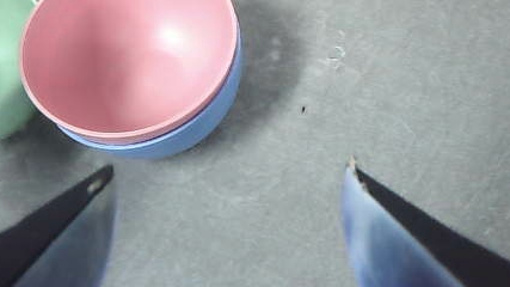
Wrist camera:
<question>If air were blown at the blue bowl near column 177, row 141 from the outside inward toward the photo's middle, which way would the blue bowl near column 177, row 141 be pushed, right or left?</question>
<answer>Right</answer>
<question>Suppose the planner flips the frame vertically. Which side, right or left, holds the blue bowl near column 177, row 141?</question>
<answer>Left</answer>
